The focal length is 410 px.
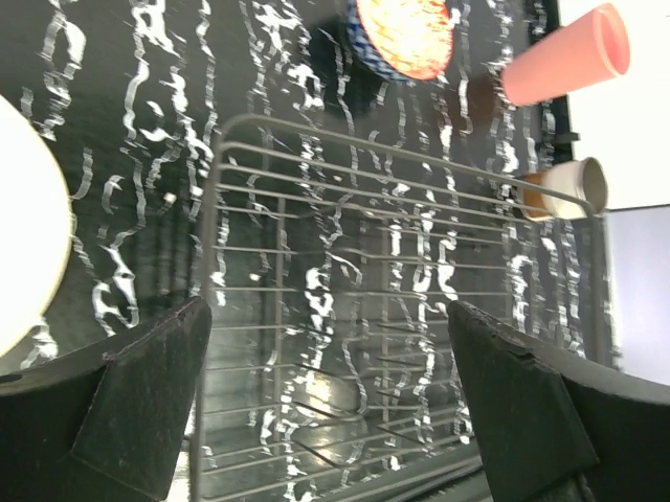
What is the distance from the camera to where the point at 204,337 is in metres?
0.143

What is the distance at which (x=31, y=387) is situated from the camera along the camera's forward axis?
66 mm

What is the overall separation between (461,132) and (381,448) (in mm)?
369

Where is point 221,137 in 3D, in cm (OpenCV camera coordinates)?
(-9.3, -9.5, 33.0)

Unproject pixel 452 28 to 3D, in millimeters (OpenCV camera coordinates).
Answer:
(144, -281, 501)

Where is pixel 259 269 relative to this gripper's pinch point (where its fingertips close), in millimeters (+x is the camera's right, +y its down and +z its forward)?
(-63, -7, 193)

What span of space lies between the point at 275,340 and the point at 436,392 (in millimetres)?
202

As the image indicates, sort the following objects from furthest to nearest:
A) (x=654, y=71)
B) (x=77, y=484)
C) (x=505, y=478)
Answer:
1. (x=654, y=71)
2. (x=505, y=478)
3. (x=77, y=484)

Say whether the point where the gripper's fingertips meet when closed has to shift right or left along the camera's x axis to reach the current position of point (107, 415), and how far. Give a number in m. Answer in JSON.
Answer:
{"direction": "left", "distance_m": 0.044}

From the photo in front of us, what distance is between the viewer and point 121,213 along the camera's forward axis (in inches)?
11.34

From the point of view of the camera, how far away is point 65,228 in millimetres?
260

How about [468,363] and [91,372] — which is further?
[468,363]

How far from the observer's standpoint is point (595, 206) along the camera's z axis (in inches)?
20.22

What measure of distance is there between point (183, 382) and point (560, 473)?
100 mm

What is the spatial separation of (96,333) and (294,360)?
15.4 centimetres

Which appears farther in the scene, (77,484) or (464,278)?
(464,278)

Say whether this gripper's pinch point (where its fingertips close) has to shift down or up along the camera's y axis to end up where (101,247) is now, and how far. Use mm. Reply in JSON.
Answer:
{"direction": "up", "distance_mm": 24}

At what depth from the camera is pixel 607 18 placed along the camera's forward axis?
1.548 ft

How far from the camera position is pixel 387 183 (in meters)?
0.426

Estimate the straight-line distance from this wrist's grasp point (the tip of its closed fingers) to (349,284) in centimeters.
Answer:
24.2

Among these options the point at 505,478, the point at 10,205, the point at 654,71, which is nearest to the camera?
the point at 505,478

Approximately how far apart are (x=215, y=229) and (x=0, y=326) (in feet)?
0.483

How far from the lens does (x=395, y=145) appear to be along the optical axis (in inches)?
17.10

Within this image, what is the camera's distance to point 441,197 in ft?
1.536

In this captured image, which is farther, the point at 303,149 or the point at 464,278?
the point at 464,278

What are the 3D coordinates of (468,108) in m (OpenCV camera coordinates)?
(0.165, -0.183, 0.507)

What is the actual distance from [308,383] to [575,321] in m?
0.460
